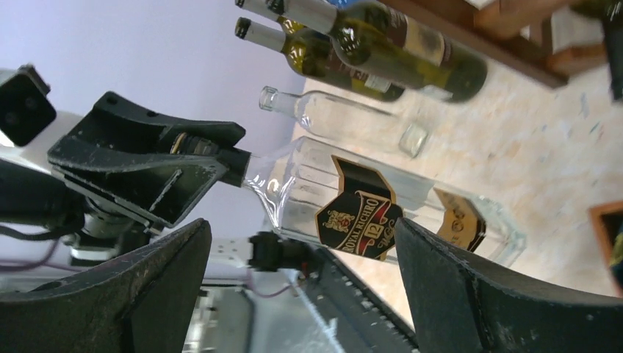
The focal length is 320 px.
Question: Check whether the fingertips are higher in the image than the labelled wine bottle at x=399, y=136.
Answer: No.

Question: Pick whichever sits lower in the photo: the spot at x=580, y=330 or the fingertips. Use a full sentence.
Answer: In the photo, the spot at x=580, y=330 appears lower than the fingertips.

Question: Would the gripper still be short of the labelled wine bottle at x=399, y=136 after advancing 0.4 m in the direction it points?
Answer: no

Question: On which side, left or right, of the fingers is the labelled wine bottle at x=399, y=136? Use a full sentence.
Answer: With the gripper as reference, the labelled wine bottle at x=399, y=136 sits to the right.

